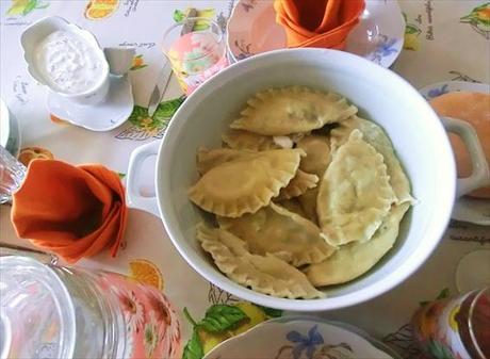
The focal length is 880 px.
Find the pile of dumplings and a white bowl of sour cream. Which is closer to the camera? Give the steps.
Pile of dumplings: pixel (299, 193), depth ≈ 74.4 cm
White bowl of sour cream: pixel (66, 60), depth ≈ 87.5 cm
Comparison: 74.4 < 87.5
Answer: pile of dumplings
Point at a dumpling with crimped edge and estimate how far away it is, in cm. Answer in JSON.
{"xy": [255, 266], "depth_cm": 70.1}
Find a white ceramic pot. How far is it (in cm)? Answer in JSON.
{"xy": [371, 103], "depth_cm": 75.7}
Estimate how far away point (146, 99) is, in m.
0.874
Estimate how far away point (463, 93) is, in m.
0.803
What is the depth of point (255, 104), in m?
0.771
